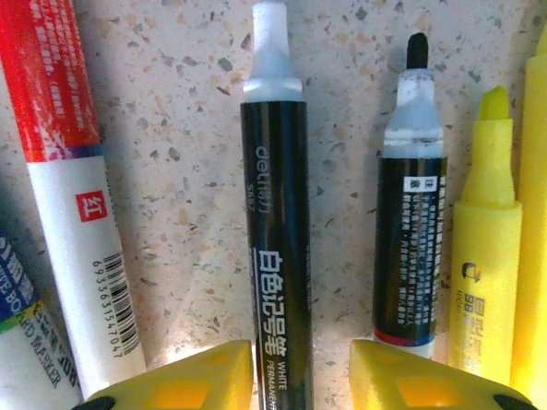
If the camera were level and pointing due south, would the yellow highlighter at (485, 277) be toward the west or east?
West.

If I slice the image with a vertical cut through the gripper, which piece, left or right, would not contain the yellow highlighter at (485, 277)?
Left.

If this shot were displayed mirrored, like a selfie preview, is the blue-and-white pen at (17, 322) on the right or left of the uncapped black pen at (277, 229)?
Right.

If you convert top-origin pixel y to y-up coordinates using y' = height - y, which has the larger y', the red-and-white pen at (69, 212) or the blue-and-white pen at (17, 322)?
The red-and-white pen.

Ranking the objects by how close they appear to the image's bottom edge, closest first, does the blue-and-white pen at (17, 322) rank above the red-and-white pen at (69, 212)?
Yes.

